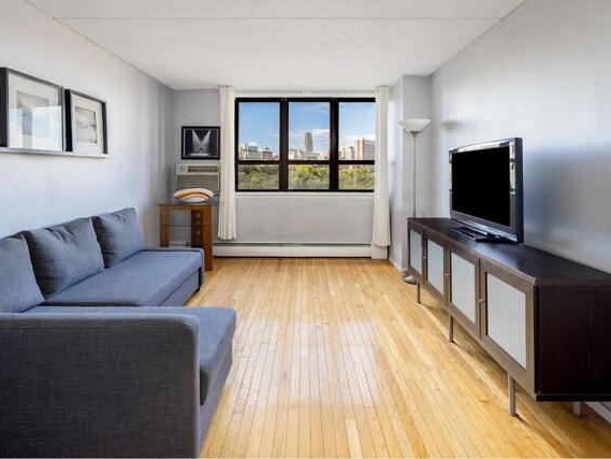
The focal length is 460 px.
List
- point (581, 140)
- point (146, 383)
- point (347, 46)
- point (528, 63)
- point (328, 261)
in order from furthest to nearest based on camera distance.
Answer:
point (328, 261) > point (347, 46) > point (528, 63) > point (581, 140) > point (146, 383)

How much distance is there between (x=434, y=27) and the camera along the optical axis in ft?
11.5

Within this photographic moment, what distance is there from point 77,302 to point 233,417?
116 centimetres

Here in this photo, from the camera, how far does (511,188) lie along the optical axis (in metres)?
2.63

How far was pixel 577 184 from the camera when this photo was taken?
2411 mm

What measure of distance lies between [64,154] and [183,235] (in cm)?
290

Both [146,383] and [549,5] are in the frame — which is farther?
[549,5]

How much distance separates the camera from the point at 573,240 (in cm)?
244

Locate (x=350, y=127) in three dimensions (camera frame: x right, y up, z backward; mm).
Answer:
(619, 1402, -6301)

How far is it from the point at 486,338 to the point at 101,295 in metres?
2.21

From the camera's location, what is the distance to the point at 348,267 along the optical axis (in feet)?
18.8

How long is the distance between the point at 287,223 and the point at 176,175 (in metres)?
1.60

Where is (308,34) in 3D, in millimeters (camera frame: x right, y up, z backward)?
(26, 1567, -3694)

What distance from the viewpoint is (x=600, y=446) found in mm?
1929

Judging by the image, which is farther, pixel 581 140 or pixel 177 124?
pixel 177 124

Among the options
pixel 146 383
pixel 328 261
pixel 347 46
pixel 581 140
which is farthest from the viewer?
pixel 328 261

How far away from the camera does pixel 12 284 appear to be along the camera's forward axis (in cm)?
231

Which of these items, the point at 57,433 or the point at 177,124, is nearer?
the point at 57,433

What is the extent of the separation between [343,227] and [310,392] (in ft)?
13.1

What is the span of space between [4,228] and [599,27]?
3.43 m

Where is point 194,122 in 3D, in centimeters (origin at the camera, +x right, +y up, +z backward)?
(-150, 146, -621)

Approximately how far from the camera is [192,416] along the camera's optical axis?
1.65 meters

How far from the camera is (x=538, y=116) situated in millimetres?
2801
